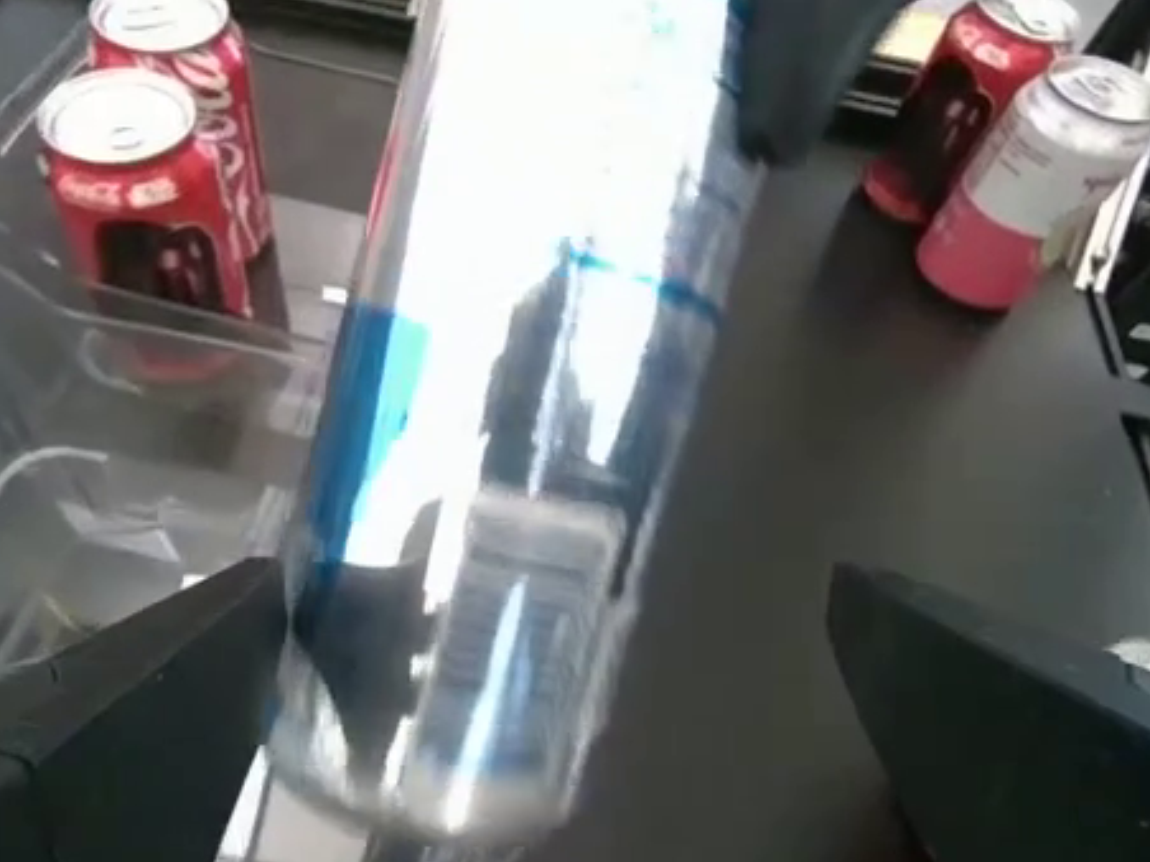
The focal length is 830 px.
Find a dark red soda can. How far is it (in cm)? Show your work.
Location: (136, 184)
Edge pixels: (64, 226), (218, 181)
Span in the image = sqrt((218 - 64)^2 + (226 - 181)^2) = 160 px
Physical span ≈ 5.8 cm
Distance = focal length * physical span / span in the image = 830 * 5.8 / 160 = 30.1 cm
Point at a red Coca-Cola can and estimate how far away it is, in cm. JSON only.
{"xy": [1011, 31], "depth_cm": 42.3}
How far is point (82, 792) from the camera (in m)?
0.063
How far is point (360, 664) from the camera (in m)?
0.098
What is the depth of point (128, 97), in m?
0.304
